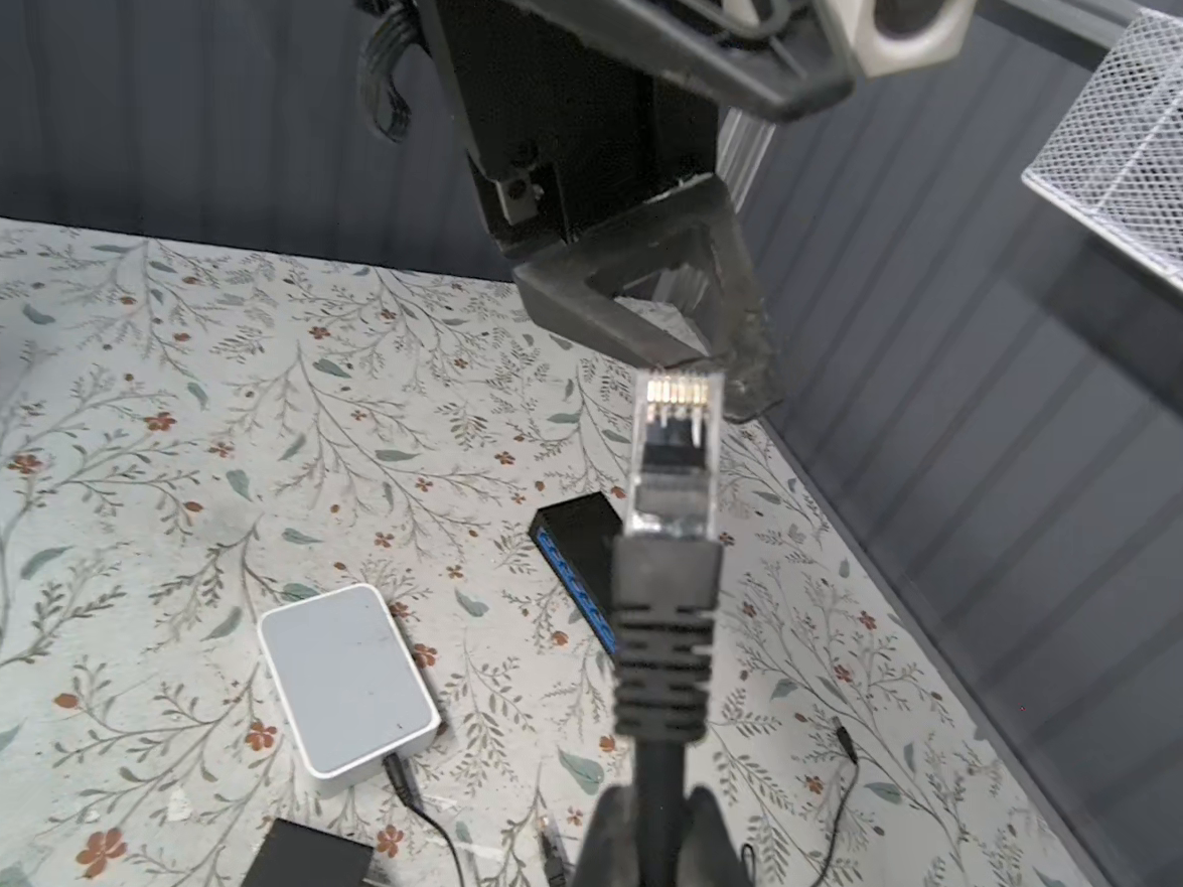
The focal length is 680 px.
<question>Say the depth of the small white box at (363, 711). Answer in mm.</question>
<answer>around 376 mm</answer>
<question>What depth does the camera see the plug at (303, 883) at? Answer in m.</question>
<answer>around 0.307 m</answer>
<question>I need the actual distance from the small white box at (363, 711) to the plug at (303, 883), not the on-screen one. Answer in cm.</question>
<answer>around 8.3 cm</answer>
